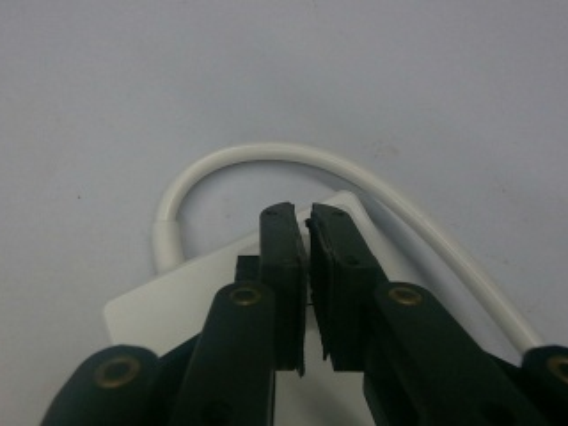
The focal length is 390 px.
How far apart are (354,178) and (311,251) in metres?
0.053

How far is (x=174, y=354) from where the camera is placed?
6.5cm

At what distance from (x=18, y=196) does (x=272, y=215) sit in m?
0.116

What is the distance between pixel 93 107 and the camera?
6.28 inches

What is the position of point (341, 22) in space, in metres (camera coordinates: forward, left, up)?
(0.168, -0.025, 0.083)

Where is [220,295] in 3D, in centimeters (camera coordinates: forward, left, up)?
(7.1, 1.2, -1.5)

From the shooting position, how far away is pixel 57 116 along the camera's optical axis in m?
0.159

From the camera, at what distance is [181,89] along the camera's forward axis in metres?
0.161

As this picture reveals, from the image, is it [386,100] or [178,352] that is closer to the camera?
[178,352]

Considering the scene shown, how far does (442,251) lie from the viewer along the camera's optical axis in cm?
12.2

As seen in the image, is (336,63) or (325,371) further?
(336,63)

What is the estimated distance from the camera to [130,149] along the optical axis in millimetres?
153

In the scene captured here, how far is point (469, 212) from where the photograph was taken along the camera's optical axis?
143 millimetres

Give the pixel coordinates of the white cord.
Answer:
[274,151]

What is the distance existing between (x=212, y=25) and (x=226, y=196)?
81 mm

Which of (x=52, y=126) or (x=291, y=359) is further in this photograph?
(x=52, y=126)

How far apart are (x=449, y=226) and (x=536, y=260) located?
0.101 ft

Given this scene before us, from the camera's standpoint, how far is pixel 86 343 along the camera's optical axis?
0.435 ft
